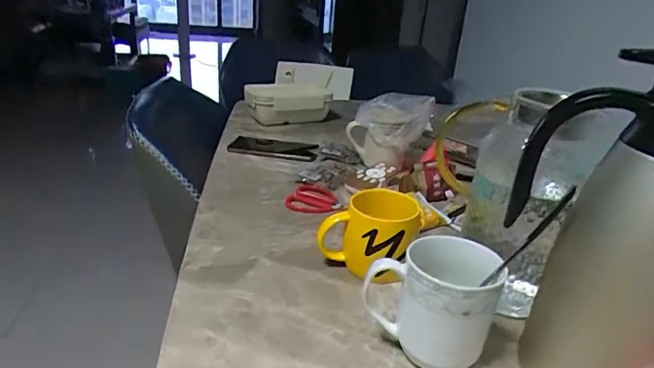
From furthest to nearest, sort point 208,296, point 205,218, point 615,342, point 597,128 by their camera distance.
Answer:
point 205,218 > point 208,296 > point 597,128 > point 615,342

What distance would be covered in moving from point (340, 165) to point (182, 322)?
1.363 feet

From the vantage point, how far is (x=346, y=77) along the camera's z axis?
1.553 m

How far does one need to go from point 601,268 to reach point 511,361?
0.120m

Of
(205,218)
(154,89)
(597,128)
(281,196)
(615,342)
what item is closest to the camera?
(615,342)

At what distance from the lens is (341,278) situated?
1.689 feet

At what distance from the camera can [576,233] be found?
15.09 inches

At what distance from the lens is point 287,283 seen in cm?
50.5

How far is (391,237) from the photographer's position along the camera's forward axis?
495mm

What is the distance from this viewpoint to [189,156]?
3.027 feet

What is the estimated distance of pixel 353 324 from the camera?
1.479 feet

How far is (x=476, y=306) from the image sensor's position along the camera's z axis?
35.9cm

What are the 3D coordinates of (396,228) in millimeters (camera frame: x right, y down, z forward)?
(74, 48, 484)

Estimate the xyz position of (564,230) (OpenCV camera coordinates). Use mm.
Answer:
(205, 40, 393)

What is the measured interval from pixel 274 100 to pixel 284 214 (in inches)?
14.26

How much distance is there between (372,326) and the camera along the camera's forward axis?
446 millimetres

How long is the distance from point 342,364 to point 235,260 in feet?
0.628

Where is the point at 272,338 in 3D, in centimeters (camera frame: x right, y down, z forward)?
(-5.1, 14.6, 42.8)

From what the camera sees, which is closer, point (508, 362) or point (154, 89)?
point (508, 362)

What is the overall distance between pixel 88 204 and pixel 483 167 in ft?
1.709

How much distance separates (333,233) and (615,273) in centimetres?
33.2

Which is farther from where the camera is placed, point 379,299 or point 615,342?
point 379,299

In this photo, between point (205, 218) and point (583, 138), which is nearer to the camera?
point (583, 138)
